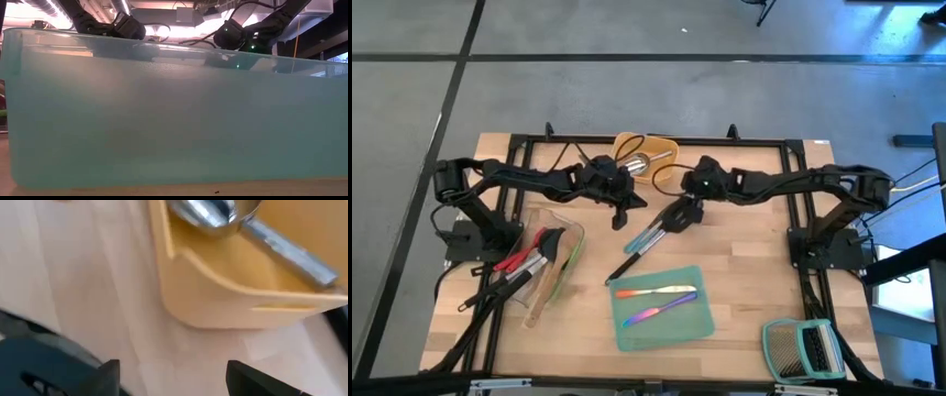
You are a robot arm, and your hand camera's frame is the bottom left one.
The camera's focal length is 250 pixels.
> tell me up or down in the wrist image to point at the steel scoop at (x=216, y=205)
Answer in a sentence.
To face the steel scoop at (x=216, y=205) head-on, the arm should shift in its camera frame up.
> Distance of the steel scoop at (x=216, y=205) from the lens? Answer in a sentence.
Measured from the camera, the steel scoop at (x=216, y=205) is 20.8 centimeters away.
